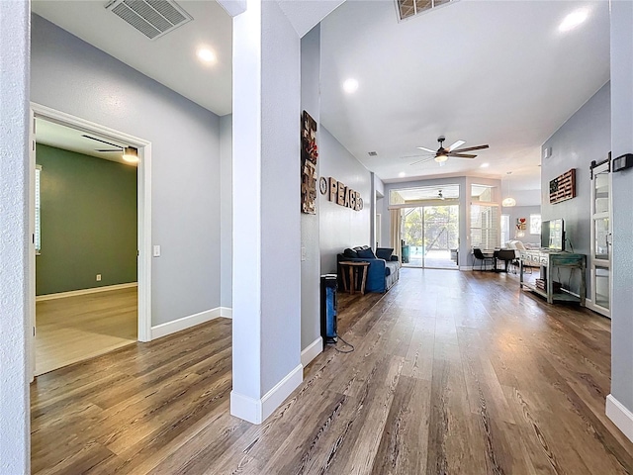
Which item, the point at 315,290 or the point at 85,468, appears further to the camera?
the point at 315,290

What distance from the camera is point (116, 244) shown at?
620 centimetres

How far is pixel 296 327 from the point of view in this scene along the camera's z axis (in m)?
2.03

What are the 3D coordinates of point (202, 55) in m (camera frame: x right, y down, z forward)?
(-1.13, -1.79, 2.70)

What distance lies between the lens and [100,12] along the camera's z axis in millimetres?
2174

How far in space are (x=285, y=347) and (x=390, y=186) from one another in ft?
30.2

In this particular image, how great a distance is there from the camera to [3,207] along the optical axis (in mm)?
628

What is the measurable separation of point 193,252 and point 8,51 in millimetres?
3108

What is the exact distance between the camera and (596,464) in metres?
1.30

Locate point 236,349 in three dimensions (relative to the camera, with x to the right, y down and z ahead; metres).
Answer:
(-0.49, 0.69, 1.67)

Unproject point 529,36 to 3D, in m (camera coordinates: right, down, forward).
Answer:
(2.22, -2.10, 2.85)

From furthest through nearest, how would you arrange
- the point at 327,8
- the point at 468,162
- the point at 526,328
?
the point at 468,162
the point at 526,328
the point at 327,8

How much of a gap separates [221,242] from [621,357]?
13.1 ft

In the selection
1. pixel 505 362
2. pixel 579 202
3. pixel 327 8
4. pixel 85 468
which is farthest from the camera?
pixel 579 202

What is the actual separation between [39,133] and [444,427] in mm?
6725

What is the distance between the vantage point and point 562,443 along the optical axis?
1433mm

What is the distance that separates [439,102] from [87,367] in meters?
5.39

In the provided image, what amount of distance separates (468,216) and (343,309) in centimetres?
688

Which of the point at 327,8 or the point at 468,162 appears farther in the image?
the point at 468,162

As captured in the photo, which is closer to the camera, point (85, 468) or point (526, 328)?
point (85, 468)

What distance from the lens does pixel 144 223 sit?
117 inches

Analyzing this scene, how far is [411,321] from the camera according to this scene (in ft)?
11.6

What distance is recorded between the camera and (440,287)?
6.00 meters
